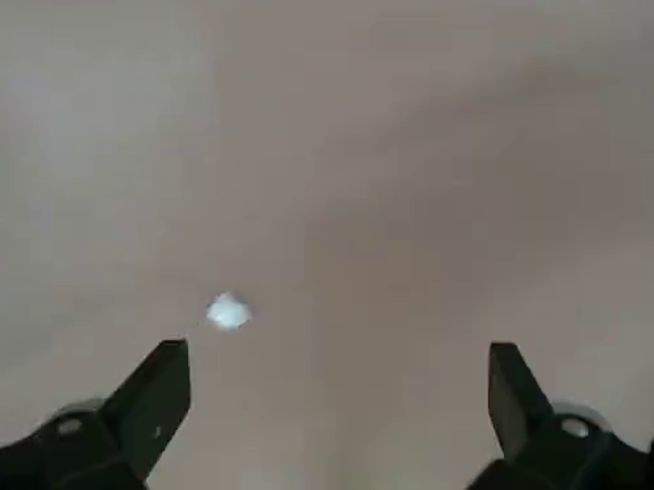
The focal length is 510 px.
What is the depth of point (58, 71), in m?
0.43
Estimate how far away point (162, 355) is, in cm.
12.9
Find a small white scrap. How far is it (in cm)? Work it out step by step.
Position in the image: (228, 314)
Endpoints: (215, 300), (240, 325)
Apparent size = sqrt((240 - 215)^2 + (325 - 300)^2) = 35 px
Real size ≈ 3.5 cm
Distance from the camera = focal length * real size / apparent size = 510 * 3.5 / 35 = 51.0 cm
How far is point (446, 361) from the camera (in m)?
0.55
